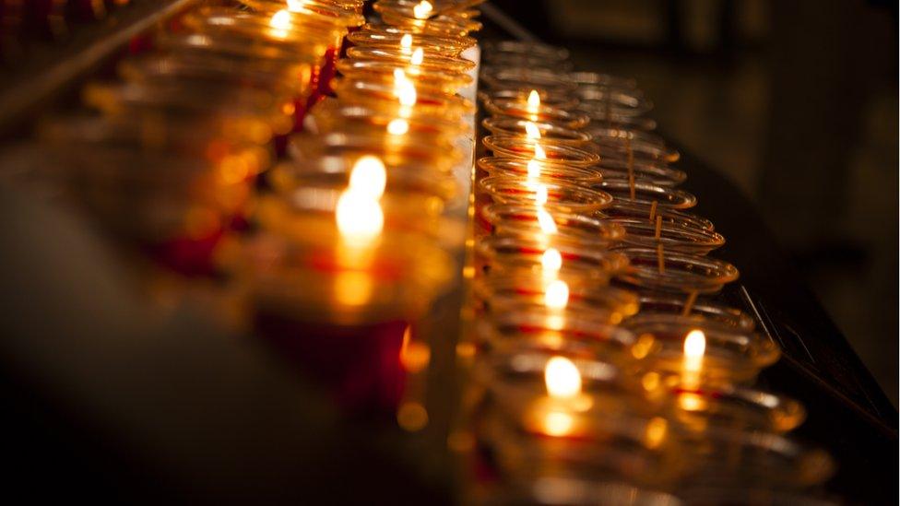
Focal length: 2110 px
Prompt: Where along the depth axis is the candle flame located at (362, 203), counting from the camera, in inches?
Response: Around 27.2 in.

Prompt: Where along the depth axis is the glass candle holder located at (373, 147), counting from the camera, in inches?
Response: Around 30.5 in.

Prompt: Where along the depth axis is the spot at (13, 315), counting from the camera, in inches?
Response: Around 24.2 in.

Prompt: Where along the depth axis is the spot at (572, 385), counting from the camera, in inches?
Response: Around 26.3 in.

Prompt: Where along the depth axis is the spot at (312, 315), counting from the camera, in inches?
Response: Around 25.5 in.

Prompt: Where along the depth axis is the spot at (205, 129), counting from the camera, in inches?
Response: Around 27.8 in.

